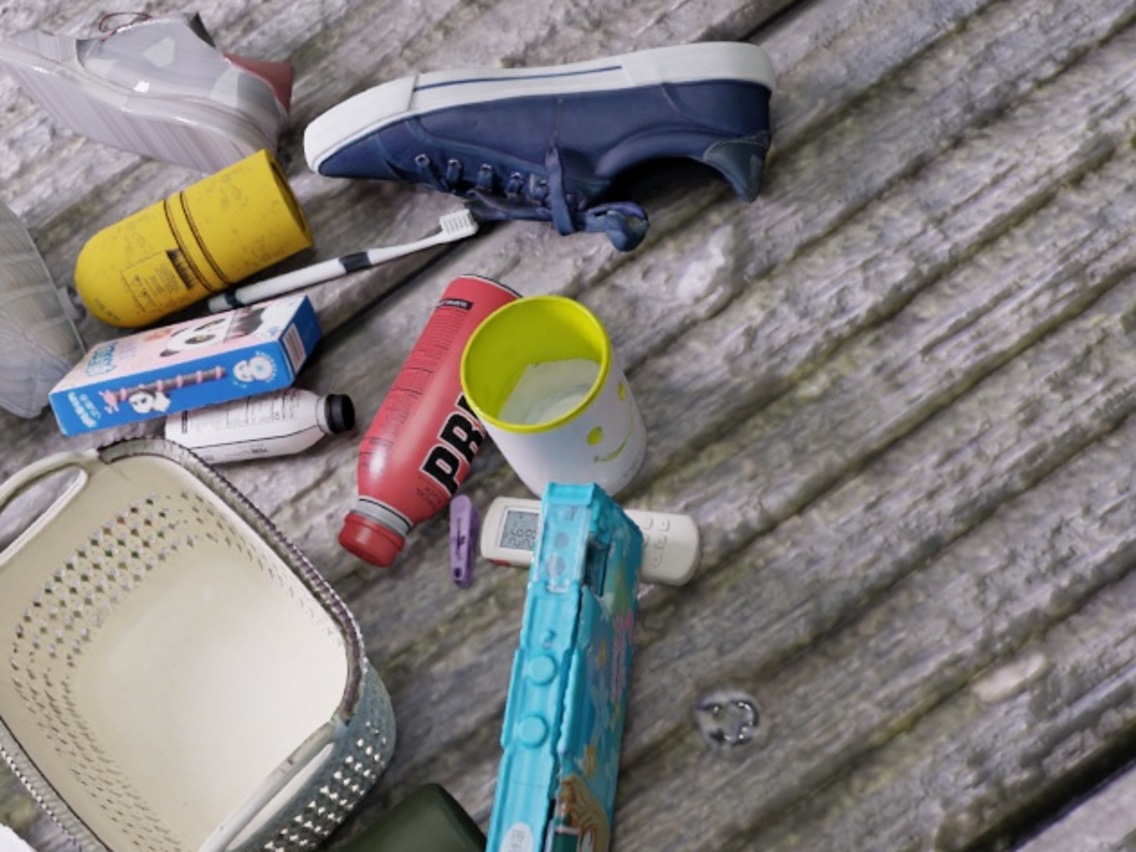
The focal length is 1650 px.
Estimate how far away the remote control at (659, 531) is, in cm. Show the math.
Edge pixels: (481, 530), (701, 552)
Actual size parallel to the image plane: about 12.4 cm
Apparent size = sqrt((701 - 481)^2 + (552 - 530)^2) = 221 px
Depth = focal length * actual size / apparent size = 1650 * 12.4 / 221 = 92.6 cm
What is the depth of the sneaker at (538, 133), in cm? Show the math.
Edge pixels: (309, 166), (769, 112)
Actual size parallel to the image plane: about 28.3 cm
Apparent size = sqrt((769 - 309)^2 + (166 - 112)^2) = 463 px
Depth = focal length * actual size / apparent size = 1650 * 28.3 / 463 = 100.9 cm
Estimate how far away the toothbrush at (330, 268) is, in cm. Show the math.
Edge pixels: (206, 309), (478, 219)
Actual size parallel to the image plane: about 18.5 cm
Apparent size = sqrt((478 - 206)^2 + (309 - 219)^2) = 287 px
Depth = focal length * actual size / apparent size = 1650 * 18.5 / 287 = 106.4 cm
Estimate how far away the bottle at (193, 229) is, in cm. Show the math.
Edge pixels: (79, 302), (295, 195)
Actual size parallel to the image plane: about 15.7 cm
Apparent size = sqrt((295 - 79)^2 + (302 - 195)^2) = 241 px
Depth = focal length * actual size / apparent size = 1650 * 15.7 / 241 = 107.5 cm
